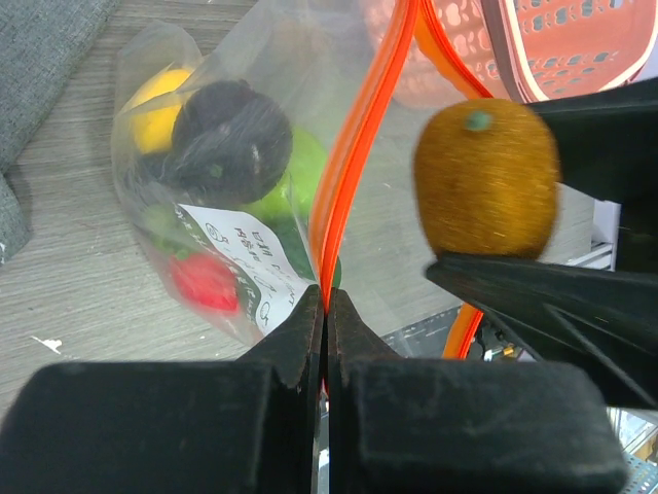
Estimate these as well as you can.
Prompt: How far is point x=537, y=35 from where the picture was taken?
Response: 0.407 m

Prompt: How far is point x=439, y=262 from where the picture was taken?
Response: 0.132 m

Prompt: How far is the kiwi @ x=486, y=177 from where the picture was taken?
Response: 0.116 m

